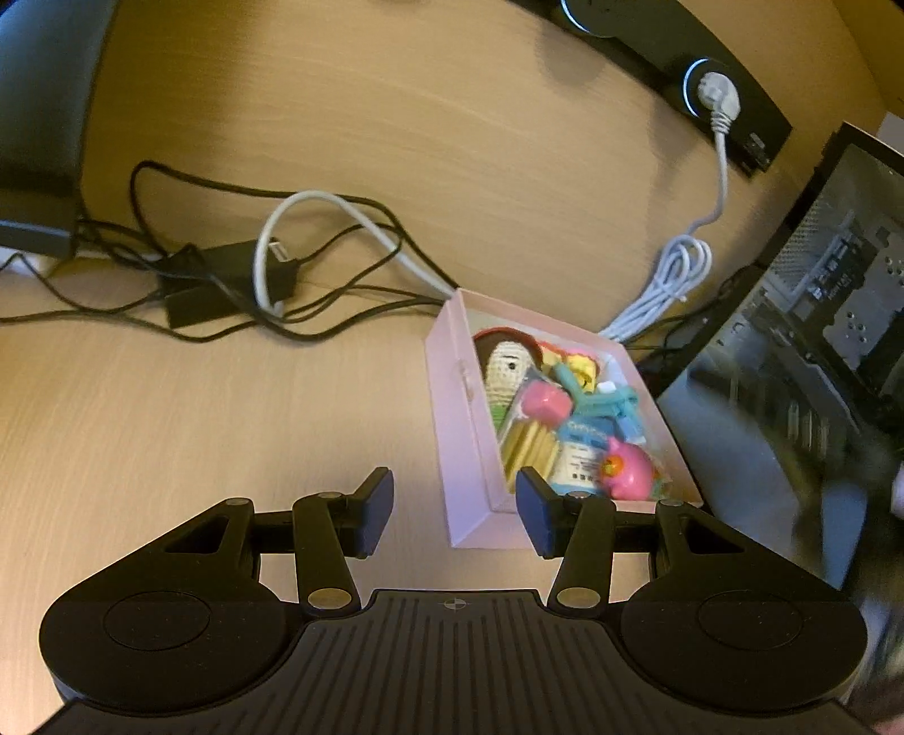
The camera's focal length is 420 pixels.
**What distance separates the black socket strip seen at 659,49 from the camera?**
Approx. 24 cm.

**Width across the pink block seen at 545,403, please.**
Approx. 4 cm.

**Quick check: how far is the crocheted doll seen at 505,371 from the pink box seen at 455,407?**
Approx. 5 cm.

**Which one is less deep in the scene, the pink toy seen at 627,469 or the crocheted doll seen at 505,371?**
The pink toy.

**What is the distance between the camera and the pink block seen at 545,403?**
Approx. 28 cm.

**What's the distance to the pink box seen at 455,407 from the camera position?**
Approx. 29 cm.

